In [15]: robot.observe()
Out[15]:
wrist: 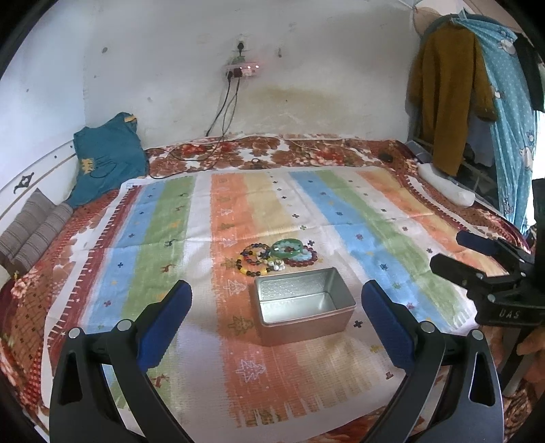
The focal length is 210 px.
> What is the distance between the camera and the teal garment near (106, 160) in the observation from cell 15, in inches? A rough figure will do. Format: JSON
{"result_in": 27}
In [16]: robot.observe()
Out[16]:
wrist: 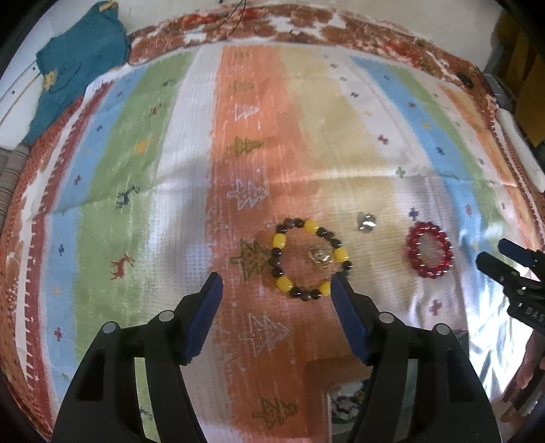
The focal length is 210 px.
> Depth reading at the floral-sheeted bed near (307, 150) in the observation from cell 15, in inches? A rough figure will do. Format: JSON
{"result_in": 41}
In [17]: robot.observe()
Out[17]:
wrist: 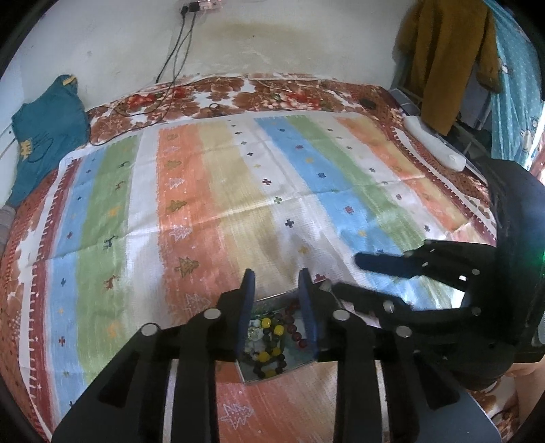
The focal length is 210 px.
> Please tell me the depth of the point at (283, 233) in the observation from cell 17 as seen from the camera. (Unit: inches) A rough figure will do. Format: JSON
{"result_in": 14}
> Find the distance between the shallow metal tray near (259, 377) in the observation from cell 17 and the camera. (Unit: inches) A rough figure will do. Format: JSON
{"result_in": 8}
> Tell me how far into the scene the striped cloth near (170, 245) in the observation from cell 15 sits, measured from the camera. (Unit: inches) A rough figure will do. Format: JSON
{"result_in": 18}
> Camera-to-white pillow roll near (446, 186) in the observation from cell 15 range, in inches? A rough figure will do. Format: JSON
{"result_in": 32}
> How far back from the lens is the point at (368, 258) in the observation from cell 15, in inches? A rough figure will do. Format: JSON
{"result_in": 18}
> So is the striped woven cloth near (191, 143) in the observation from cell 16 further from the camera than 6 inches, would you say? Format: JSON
{"result": true}
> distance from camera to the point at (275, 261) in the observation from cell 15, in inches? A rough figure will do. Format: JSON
{"result_in": 18}
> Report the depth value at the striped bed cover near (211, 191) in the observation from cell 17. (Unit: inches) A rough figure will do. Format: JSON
{"result_in": 16}
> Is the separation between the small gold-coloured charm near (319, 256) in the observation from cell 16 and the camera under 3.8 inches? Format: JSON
{"result": false}
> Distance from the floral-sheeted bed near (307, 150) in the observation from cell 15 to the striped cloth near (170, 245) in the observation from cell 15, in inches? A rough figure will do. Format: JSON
{"result_in": 33}
